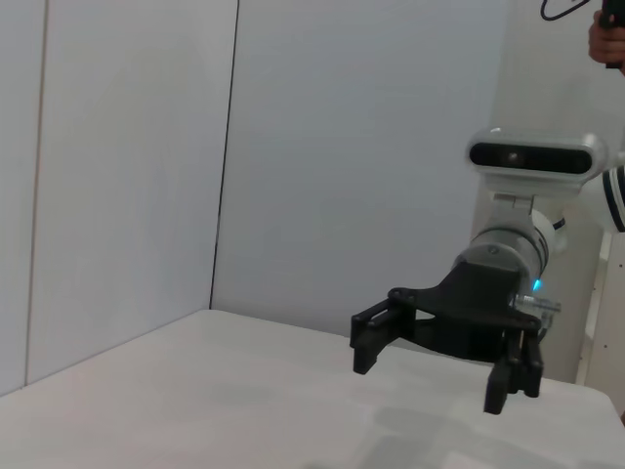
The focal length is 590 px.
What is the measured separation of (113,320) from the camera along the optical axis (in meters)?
0.698

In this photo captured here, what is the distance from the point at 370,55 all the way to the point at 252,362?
455 millimetres

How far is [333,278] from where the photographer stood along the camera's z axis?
89.4cm

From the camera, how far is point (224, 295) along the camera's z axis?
929mm

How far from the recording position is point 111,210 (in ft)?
2.160

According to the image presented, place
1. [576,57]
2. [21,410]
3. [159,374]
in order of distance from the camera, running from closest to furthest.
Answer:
[21,410], [159,374], [576,57]

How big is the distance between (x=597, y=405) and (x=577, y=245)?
110.9cm

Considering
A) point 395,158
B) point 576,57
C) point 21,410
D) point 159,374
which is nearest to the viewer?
point 21,410

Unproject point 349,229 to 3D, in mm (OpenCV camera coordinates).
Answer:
(64, -12, 881)

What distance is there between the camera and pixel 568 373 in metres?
1.790

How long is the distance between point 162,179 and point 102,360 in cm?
22.9

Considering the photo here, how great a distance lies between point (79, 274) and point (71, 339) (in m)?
0.070

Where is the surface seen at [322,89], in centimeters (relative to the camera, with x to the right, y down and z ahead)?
(2.4, -21.4, 86.3)

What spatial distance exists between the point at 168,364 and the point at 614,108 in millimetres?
1501

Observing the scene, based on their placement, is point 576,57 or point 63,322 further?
point 576,57

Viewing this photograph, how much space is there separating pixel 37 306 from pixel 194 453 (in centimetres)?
21.1

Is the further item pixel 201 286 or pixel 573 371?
pixel 573 371

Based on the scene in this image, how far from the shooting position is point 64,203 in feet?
1.918

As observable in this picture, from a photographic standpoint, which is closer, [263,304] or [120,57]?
[120,57]

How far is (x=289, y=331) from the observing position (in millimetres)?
862

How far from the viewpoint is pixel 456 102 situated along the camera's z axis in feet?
2.747

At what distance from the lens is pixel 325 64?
857mm

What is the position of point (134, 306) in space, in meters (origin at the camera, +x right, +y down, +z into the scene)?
(-0.211, 0.085, 0.735)
